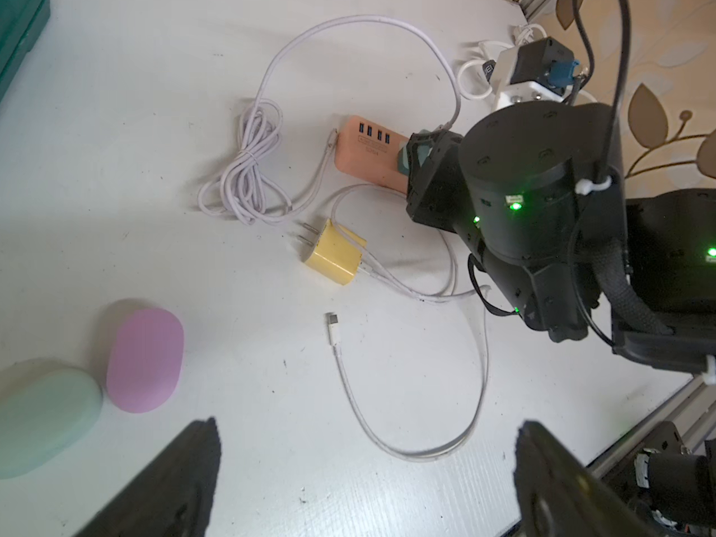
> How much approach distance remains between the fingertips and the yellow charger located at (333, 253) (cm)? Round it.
Approx. 22 cm.
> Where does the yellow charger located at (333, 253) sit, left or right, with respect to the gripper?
Left.
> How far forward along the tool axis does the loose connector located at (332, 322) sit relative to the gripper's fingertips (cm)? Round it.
Approximately 19 cm.
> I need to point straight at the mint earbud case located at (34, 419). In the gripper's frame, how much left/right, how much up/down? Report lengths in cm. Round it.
Move 18 cm to the left and 9 cm down.
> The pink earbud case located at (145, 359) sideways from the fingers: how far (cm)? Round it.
About 14 cm to the left, I think.
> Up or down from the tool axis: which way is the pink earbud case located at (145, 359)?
In gripper coordinates, pointing straight at the pink earbud case located at (145, 359) requires the gripper to move down.
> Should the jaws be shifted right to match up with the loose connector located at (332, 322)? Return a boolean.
false
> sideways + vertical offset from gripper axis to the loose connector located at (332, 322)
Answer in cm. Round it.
To line the gripper up with the loose connector located at (332, 322) in its own frame, it should move 3 cm to the left and 13 cm down.
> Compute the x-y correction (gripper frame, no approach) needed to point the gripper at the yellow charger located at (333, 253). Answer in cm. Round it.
In the end effector's frame, pointing the fingers straight at the yellow charger located at (333, 253) calls for a shift of 3 cm to the left and 8 cm down.
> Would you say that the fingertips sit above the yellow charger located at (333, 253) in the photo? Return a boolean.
False.
